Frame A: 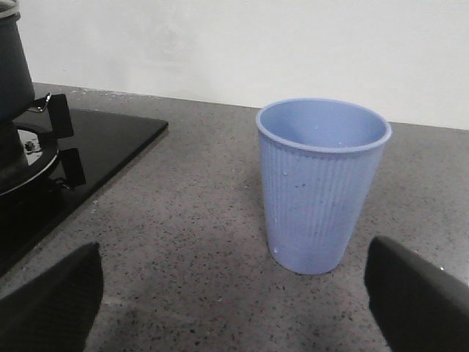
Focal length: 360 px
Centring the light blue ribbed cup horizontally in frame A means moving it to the left.
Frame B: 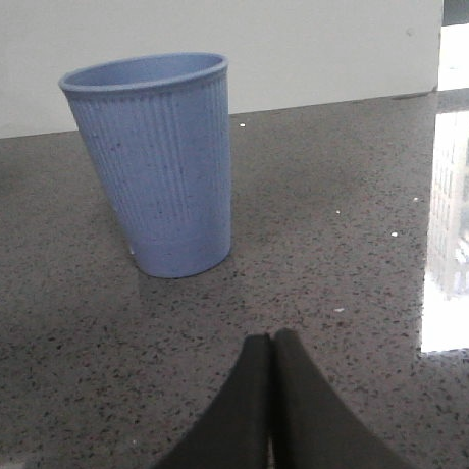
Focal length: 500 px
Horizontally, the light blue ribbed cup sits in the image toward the left.
